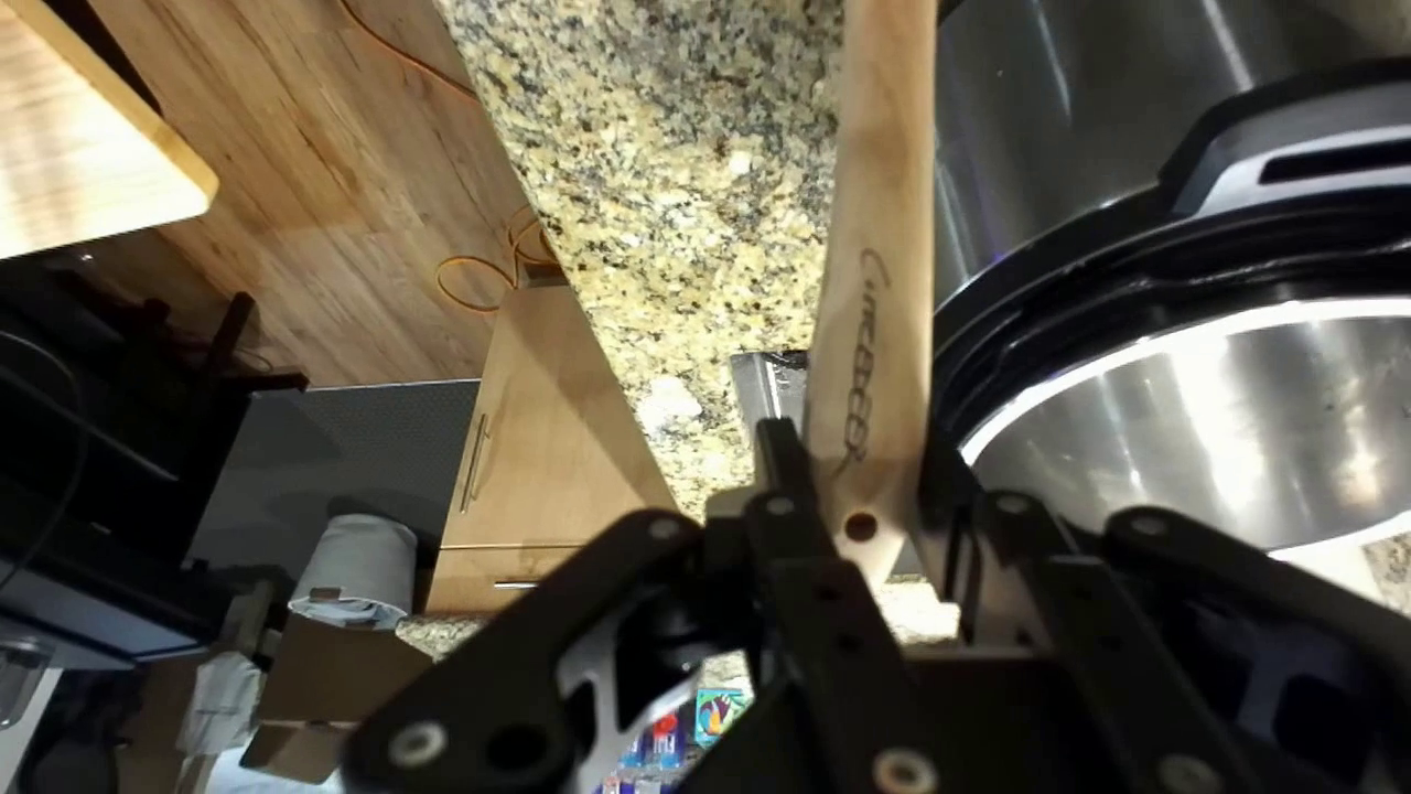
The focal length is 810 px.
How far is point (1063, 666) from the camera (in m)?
0.087
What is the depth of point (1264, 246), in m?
0.223
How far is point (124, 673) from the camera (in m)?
3.508
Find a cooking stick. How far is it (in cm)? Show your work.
Location: (869, 351)
Edge pixels: (822, 286), (933, 295)
Apparent size = sqrt((933 - 822)^2 + (295 - 286)^2) = 111 px
True size: about 2.1 cm
Distance from the camera = focal length * true size / apparent size = 810 * 2.1 / 111 = 15.3 cm
